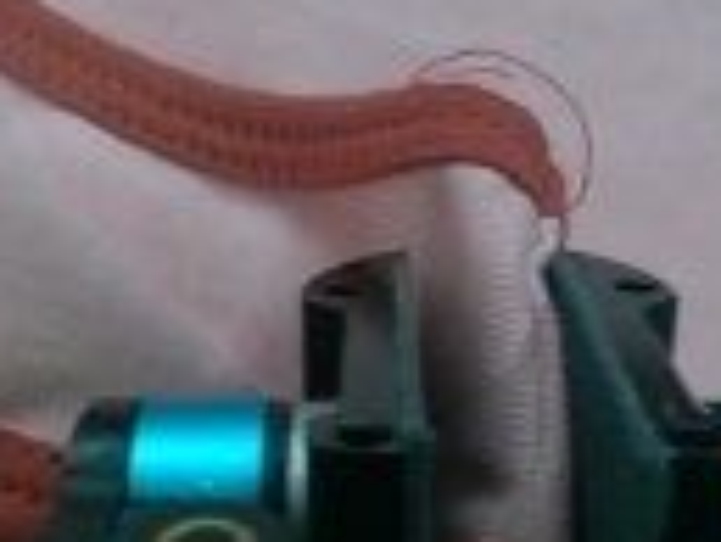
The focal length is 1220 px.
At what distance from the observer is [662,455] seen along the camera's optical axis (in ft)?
0.247

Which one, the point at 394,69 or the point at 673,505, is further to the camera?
the point at 394,69

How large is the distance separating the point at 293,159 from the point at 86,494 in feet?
0.130

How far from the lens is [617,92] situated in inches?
5.73

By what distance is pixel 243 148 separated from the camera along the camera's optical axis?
10.9 cm

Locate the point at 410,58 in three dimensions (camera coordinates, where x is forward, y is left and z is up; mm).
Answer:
(139, -6, 24)

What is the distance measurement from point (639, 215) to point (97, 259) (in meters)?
0.065

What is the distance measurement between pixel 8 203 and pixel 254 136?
0.95 inches

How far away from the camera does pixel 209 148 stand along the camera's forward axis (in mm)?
111

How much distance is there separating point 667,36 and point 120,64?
0.068 meters

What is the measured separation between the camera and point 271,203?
10.8 centimetres

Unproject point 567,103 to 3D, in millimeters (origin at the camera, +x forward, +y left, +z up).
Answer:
(142, -24, 19)

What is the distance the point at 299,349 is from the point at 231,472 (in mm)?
21

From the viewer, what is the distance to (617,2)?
0.502 feet

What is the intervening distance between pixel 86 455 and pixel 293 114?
0.042m

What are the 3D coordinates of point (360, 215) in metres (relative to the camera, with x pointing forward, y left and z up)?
(0.109, 0.000, 0.005)

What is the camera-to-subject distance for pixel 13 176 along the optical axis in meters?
0.097

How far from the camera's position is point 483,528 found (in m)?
0.093

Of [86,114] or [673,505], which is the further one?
[86,114]

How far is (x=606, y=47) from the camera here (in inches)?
5.85
